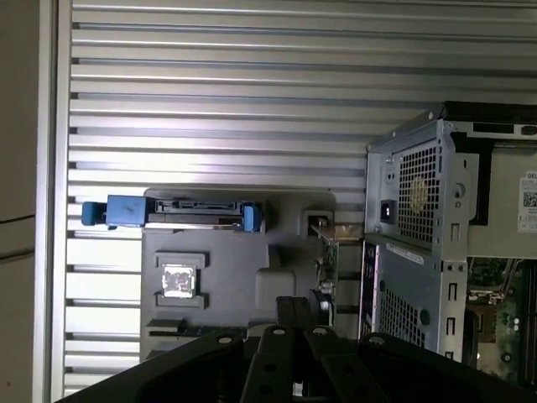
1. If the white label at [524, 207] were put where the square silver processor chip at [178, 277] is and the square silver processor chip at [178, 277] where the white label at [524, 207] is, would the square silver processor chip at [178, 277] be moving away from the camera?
no
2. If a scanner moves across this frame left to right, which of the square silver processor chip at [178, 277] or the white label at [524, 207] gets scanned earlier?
the square silver processor chip
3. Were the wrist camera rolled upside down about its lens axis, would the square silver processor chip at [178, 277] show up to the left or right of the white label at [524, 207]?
right
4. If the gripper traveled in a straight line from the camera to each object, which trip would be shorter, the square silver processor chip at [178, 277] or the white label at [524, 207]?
the white label
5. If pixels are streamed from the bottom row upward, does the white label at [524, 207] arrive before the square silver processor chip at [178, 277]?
no
